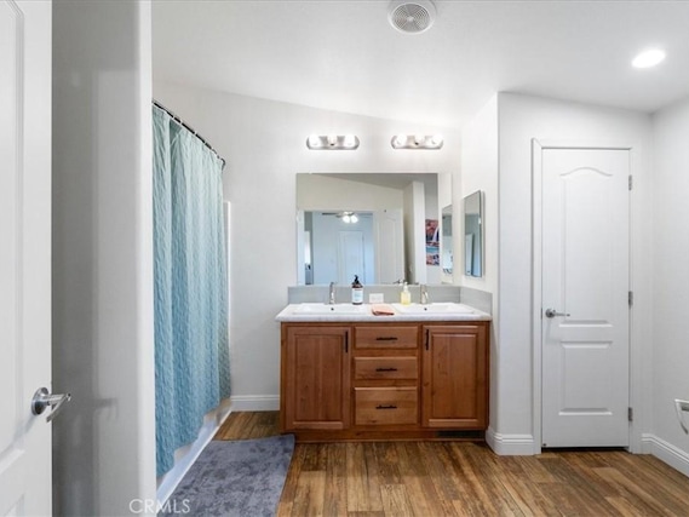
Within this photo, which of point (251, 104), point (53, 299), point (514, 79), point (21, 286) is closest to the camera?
point (21, 286)

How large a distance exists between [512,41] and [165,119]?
1825 mm

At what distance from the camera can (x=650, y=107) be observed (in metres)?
2.12

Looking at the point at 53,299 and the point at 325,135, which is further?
the point at 325,135

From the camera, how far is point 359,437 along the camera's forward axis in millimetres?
2298

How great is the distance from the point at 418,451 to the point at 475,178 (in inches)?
78.5

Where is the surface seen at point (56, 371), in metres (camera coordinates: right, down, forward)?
(-0.89, 0.35, 1.03)

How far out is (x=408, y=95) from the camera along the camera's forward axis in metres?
2.36

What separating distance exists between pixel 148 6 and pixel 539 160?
7.29 ft

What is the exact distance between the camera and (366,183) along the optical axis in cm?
284

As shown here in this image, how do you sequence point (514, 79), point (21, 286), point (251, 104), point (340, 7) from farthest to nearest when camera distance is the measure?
point (251, 104) → point (514, 79) → point (340, 7) → point (21, 286)

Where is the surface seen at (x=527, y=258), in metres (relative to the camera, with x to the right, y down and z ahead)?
(1.21, 0.00, 2.17)

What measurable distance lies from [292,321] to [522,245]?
1.62 m

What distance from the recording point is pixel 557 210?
2179 millimetres

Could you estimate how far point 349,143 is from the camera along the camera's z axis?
2787 mm

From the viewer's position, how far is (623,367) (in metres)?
2.17

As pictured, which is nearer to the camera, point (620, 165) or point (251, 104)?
point (620, 165)

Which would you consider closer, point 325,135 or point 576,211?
point 576,211

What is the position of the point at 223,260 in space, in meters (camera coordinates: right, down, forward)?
(-0.95, 0.02, 2.60)

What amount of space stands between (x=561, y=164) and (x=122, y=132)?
2.43 m

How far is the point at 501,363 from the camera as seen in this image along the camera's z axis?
2172mm

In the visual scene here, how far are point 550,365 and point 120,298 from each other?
95.5 inches

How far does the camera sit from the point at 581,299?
7.16ft
